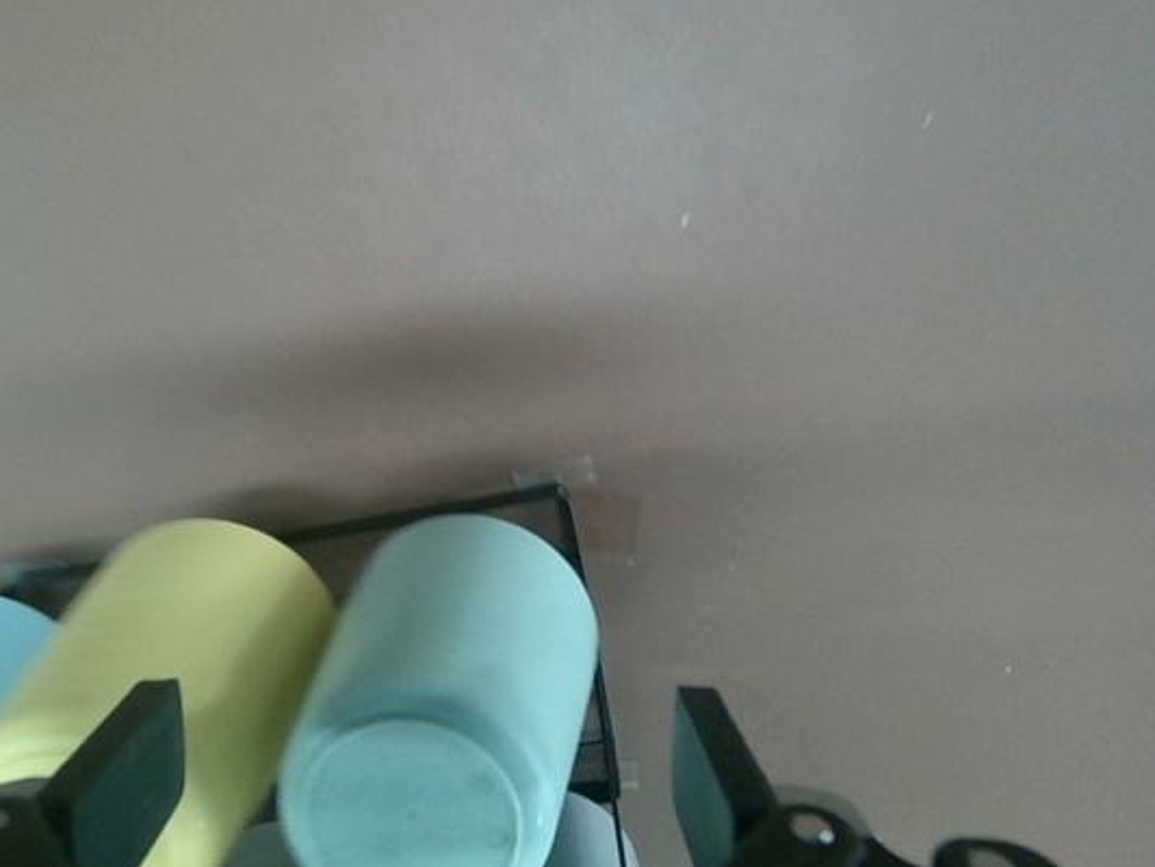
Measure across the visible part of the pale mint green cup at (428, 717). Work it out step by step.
Actual size: about 6.1 cm
Opposite edges: (314, 688), (572, 754)
Apparent size = sqrt((572 - 314)^2 + (754 - 688)^2) = 266 px
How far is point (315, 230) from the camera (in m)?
0.305
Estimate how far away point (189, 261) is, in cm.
30.8
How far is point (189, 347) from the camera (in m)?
0.315
